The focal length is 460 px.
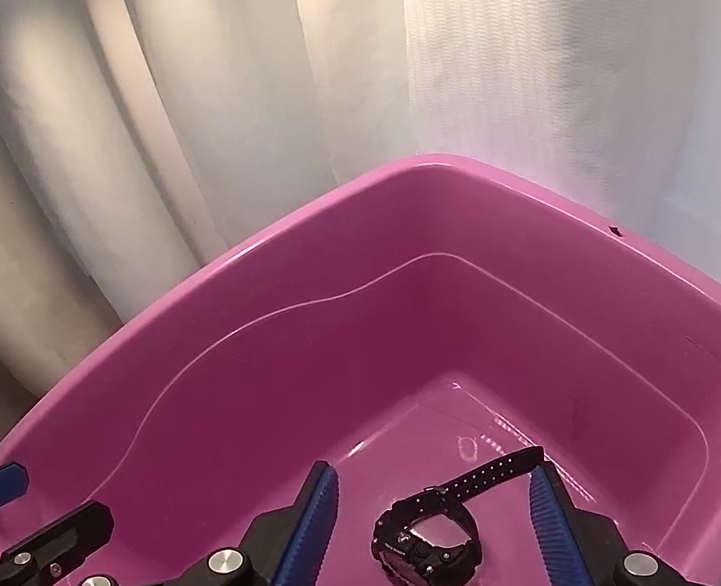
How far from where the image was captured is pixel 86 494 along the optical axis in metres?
0.229

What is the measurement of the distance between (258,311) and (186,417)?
79 mm

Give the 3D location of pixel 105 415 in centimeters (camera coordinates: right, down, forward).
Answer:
(-14.8, 6.2, 22.6)

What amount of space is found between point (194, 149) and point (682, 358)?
1.306 ft

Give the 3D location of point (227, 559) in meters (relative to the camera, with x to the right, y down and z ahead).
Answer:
(-0.027, 0.048, 0.073)

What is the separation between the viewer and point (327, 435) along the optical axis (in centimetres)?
33.4

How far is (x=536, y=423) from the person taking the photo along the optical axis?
29.8cm

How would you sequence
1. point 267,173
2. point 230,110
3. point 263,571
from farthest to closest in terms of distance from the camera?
point 267,173
point 230,110
point 263,571

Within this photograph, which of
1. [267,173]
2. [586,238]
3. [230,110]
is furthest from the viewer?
[267,173]

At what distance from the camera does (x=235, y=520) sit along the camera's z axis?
0.313 m

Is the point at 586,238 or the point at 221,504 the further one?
the point at 221,504

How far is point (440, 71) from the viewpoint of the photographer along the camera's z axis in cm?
23.0

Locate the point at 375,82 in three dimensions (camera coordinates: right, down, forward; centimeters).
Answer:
(0.6, -16.1, 32.5)

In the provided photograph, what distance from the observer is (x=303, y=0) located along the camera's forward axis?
272 millimetres

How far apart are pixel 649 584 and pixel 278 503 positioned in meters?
0.312

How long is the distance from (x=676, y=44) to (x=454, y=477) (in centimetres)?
30.2

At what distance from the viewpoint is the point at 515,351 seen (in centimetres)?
28.2

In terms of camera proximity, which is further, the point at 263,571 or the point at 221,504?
the point at 221,504

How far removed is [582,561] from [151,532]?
30.0 cm

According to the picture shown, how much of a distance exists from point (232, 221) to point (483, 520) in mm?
356

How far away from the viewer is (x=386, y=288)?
304 millimetres

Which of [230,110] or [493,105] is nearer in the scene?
[493,105]

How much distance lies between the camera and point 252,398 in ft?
0.929
